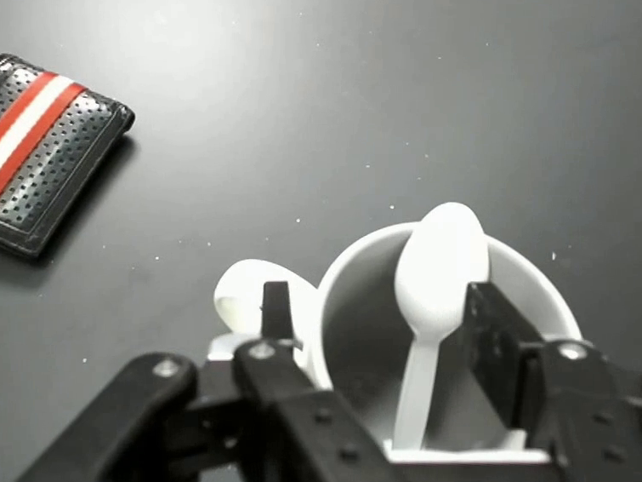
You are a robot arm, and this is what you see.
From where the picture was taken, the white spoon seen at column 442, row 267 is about 0.201 m away.
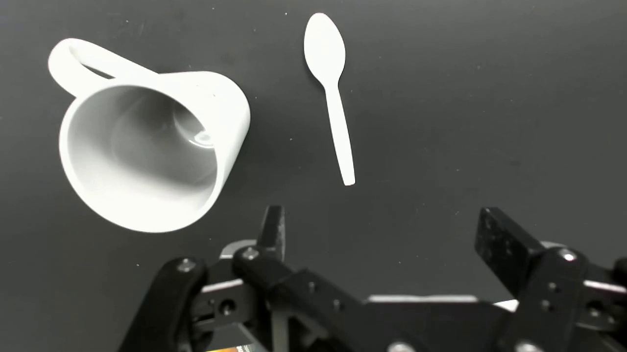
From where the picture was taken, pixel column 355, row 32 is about 0.285 m away.
